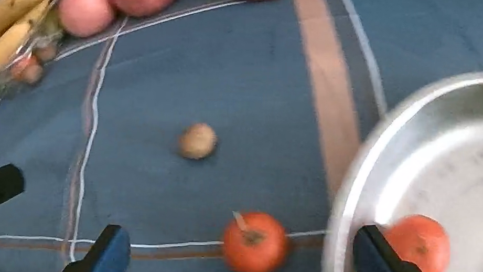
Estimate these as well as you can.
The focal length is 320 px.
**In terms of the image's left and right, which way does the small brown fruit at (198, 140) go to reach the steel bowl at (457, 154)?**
right

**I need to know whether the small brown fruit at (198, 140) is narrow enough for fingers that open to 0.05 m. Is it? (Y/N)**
Y

